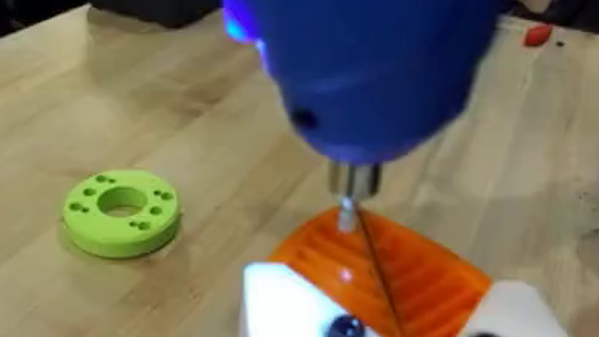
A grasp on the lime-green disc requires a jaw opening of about 88 mm.
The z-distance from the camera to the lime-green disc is 447 mm.
